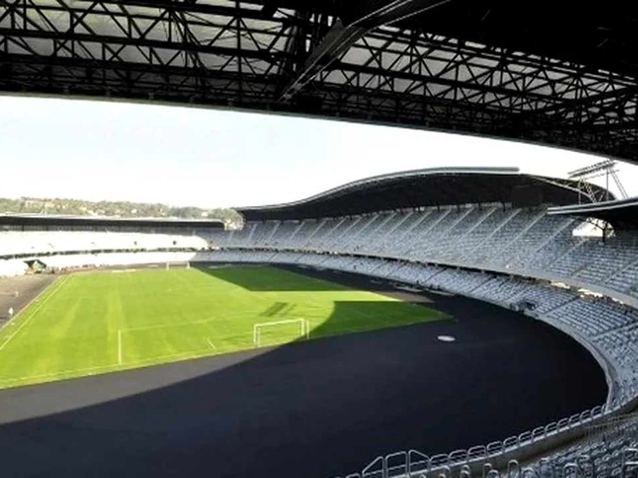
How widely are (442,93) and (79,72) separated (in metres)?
10.2

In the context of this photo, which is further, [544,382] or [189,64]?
[544,382]

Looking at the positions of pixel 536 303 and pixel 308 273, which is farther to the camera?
pixel 308 273

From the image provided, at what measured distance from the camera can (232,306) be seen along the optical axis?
4207cm

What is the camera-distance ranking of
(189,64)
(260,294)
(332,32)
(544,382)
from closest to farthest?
(332,32)
(189,64)
(544,382)
(260,294)

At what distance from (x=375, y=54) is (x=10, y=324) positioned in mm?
34627

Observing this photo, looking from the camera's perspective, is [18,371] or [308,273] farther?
[308,273]

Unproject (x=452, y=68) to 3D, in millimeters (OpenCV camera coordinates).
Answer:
(3555, -4535, 12730)

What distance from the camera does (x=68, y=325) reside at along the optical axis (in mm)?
34879

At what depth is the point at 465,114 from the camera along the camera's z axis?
1635 centimetres

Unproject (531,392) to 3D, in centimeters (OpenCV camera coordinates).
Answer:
(895, 648, 2001)

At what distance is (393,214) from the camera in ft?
252

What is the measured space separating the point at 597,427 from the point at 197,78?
50.0 ft

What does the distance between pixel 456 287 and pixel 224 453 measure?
37.7 meters

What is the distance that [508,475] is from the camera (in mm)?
10106

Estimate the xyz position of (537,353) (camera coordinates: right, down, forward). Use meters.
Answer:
(11.94, 6.27, 25.96)

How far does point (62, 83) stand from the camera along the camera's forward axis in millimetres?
12348

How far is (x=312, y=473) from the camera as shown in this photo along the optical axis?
14.0 m

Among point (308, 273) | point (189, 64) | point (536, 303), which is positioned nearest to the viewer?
point (189, 64)

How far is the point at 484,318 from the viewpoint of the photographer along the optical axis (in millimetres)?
35200

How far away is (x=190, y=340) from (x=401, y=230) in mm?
45211

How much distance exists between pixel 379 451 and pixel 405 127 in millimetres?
10323

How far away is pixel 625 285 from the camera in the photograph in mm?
30812
